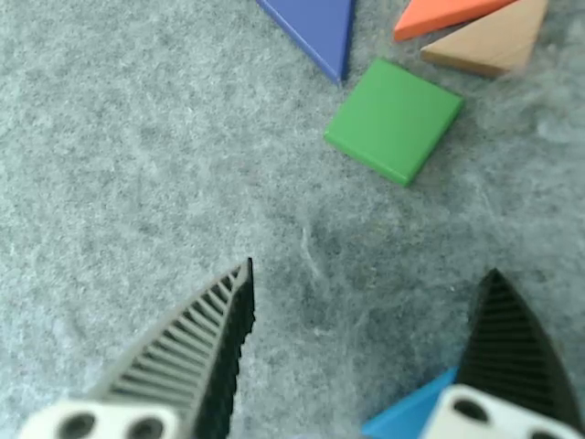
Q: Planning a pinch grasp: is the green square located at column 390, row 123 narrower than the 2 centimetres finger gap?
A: No
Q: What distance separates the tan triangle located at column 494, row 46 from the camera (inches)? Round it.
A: 6 inches
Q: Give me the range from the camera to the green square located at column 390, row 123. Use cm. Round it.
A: 14 centimetres
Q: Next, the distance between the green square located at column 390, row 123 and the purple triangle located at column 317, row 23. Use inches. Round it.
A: 2 inches
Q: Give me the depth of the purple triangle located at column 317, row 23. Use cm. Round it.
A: 16 centimetres
